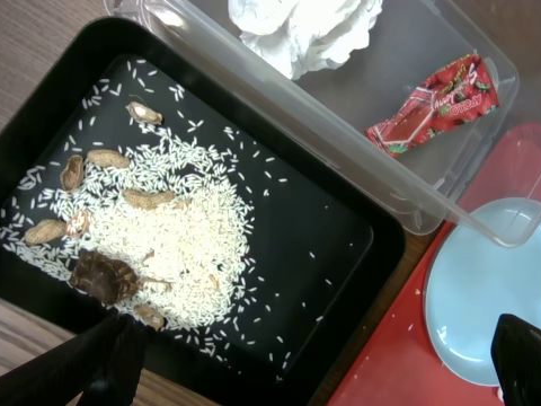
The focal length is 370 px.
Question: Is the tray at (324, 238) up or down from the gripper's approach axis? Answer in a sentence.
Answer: The gripper should go down.

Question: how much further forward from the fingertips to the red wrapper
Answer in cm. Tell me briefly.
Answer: Approximately 25.7 cm.

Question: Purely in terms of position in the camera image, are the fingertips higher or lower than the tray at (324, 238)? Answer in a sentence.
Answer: The fingertips are lower in the camera image.

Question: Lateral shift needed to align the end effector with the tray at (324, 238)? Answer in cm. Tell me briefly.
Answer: Just about 0.5 cm right.

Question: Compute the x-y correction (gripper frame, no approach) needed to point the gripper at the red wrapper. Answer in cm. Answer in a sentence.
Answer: Correction is 12.0 cm right and 1.6 cm up.

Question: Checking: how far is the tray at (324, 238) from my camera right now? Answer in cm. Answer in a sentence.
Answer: The depth is 31.4 cm.

